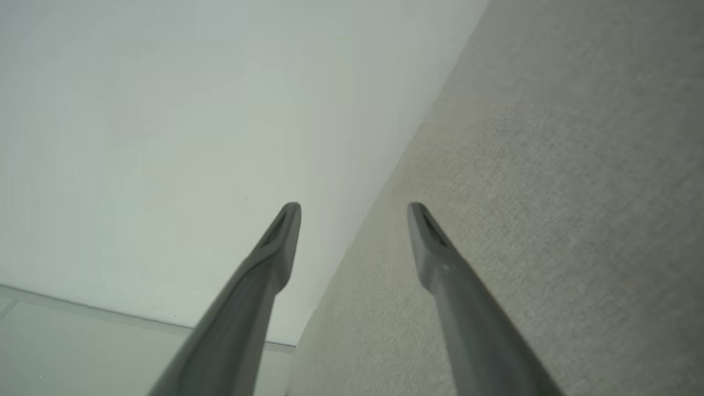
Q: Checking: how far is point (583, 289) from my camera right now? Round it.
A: 5 in
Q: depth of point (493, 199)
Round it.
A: 8 in
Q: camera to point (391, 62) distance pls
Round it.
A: 22 in
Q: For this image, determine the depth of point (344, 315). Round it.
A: 17 in
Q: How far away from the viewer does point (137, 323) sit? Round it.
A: 39 in
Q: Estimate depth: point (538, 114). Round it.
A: 8 in
